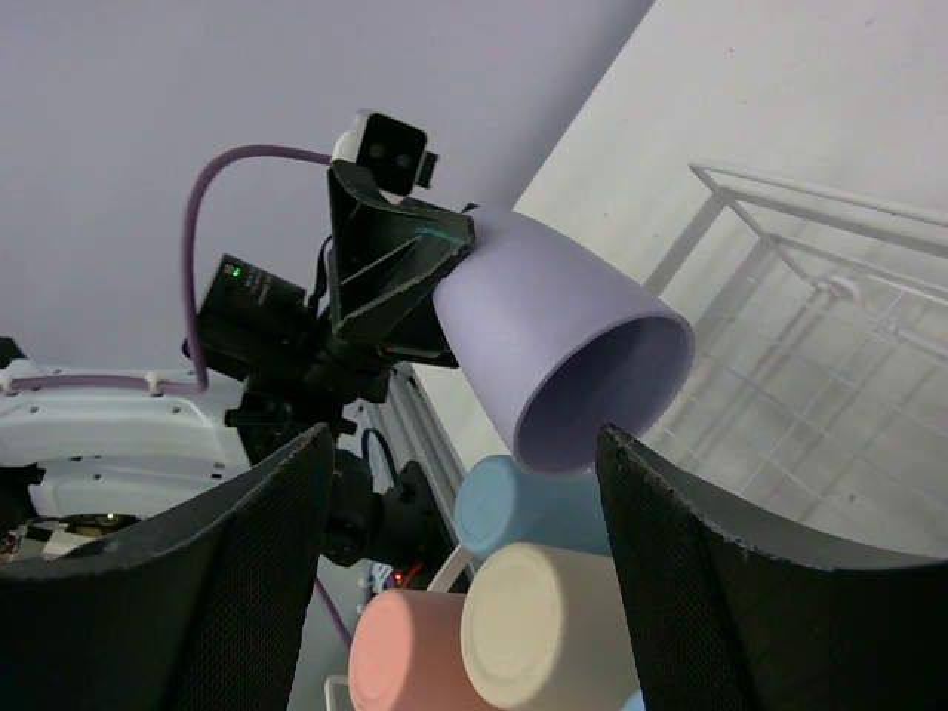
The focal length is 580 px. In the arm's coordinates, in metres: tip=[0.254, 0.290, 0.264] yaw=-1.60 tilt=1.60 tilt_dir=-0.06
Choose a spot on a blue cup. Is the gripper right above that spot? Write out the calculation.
Blue cup: pixel (508, 504)
Spot straight below the gripper: (865, 638)
Gap right in the image ≈ -0.091 m
Gap up in the image ≈ 0.056 m
Image right, in the arm's axes = (cos(yaw), sin(yaw)) = (cos(-1.60), sin(-1.60)) = (-0.029, -1.000)
Image up, in the arm's axes = (-sin(yaw), cos(yaw)) = (1.000, -0.029)
Move = gap right × image right + gap up × image up = -0.091 × (-0.029, -1.000) + 0.056 × (1.000, -0.029) = (0.059, 0.089) m
New position = tip + move = (0.254, 0.290) + (0.059, 0.089) = (0.313, 0.379) m
Length of the move = √(0.059² + 0.089²) = 0.107 m
Lined up (within 0.02 m)? 0.107 ≥ 0.02, so no
